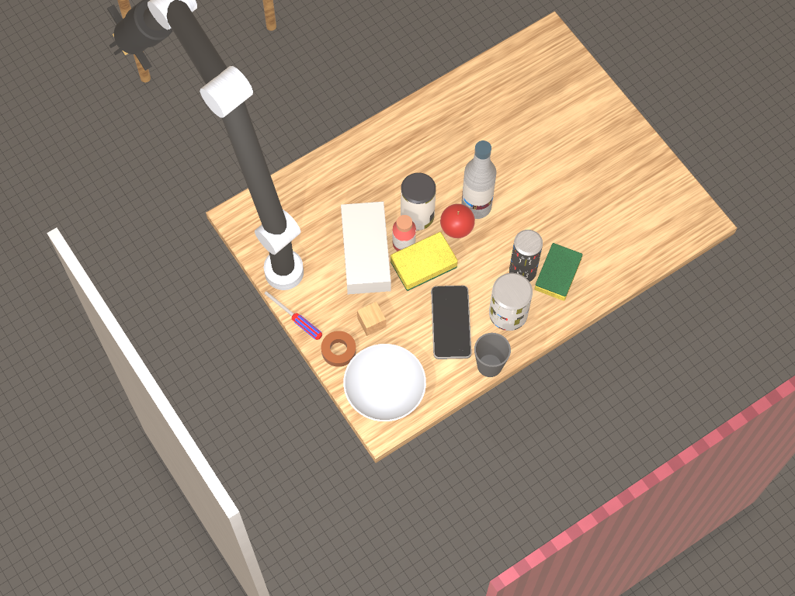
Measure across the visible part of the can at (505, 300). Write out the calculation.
Physical size ≈ 7.2 cm
Edges: (490, 298), (529, 305)
Size in the image = sqrt((529 - 490)^2 + (305 - 298)^2) = 40 px
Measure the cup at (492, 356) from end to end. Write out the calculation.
Physical size ≈ 8.0 cm
Edges: (492, 333), (492, 376)
Size in the image = 376 - 333 = 43 px
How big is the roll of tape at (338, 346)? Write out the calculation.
Physical size ≈ 6.9 cm
Edges: (338, 330), (338, 366)
Size in the image = 366 - 330 = 36 px
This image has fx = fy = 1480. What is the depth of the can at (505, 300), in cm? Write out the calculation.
Distance from the camera = focal length * physical size / size in the image = 1480 * 7.2 / 40 = 266.4 cm
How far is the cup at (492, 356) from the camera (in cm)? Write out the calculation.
Distance from the camera = focal length * physical size / size in the image = 1480 * 8.0 / 43 = 275.3 cm
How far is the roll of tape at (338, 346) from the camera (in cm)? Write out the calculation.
Distance from the camera = focal length * physical size / size in the image = 1480 * 6.9 / 36 = 283.7 cm
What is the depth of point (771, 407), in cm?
242.9
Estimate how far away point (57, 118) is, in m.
4.025
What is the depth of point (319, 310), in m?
2.810
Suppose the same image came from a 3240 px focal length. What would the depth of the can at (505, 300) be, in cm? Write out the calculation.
Distance from the camera = focal length * physical size / size in the image = 3240 * 7.2 / 40 = 583.2 cm
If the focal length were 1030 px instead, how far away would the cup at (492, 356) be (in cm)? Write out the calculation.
Distance from the camera = focal length * physical size / size in the image = 1030 * 8.0 / 43 = 191.6 cm
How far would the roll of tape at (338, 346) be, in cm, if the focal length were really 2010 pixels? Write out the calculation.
Distance from the camera = focal length * physical size / size in the image = 2010 * 6.9 / 36 = 385.2 cm
